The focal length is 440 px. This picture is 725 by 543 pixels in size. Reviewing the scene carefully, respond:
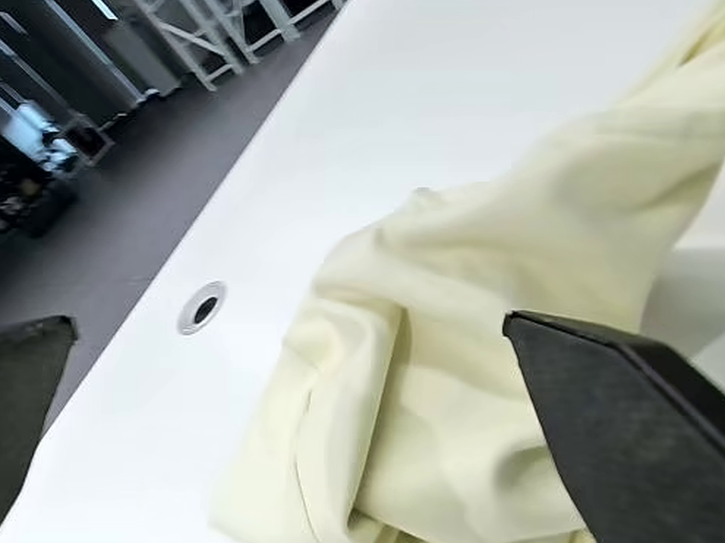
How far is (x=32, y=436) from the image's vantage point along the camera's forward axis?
2.88 inches

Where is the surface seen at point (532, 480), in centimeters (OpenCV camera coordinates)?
(3.9, 4.8, 10.2)

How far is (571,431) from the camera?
75 mm

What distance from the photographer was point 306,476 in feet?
0.39

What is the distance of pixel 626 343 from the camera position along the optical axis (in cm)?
6.7

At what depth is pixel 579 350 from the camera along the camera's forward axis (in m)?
0.07

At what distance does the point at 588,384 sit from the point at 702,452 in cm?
2.1

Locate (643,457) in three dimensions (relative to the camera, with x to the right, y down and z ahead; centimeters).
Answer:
(3.6, 2.4, 5.9)

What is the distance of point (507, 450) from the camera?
4.06 inches

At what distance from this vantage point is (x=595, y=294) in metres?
0.12

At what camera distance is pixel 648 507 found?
5.7cm

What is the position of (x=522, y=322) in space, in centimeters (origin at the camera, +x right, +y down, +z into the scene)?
(3.2, 1.0, 9.1)

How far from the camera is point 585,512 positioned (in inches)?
2.82
